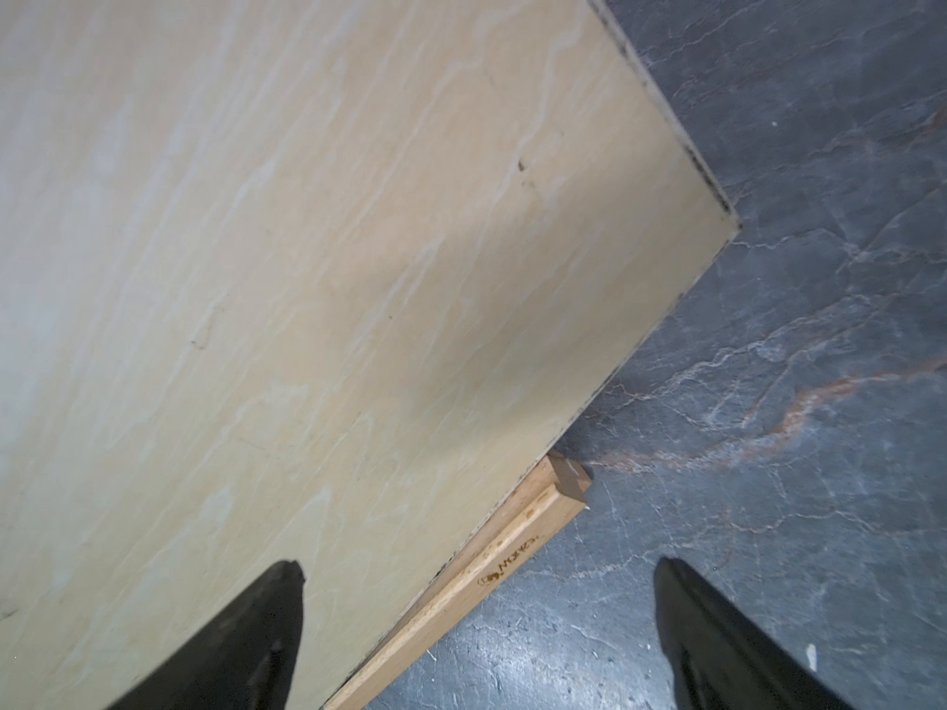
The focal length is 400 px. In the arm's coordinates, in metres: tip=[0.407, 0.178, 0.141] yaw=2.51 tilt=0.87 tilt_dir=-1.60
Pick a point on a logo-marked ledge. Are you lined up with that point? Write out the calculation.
Logo-marked ledge: pixel (543, 510)
Where the gripper would land if lowered straight down: (627, 511)
Error right in the picture ~ -0.019 m
Error up in the picture ~ 0.005 m
Picture right, in the arm's axes = (cos(yaw), sin(yaw)) = (cos(2.51), sin(2.51)) = (-0.807, 0.590)
Picture up, in the arm's axes = (-sin(yaw), cos(yaw)) = (-0.590, -0.807)
Move = error right * picture right + error up * picture up = -0.019 * (-0.807, 0.590) + 0.005 * (-0.590, -0.807) = (0.012, -0.015) m
Goal = tip + move = (0.407, 0.178) + (0.012, -0.015) = (0.419, 0.163) m
Distance to move = sqrt(0.012**2 + (-0.015)**2) = 0.019 m
Lined up (within 0.02 m)? 0.019 < 0.02, so yes
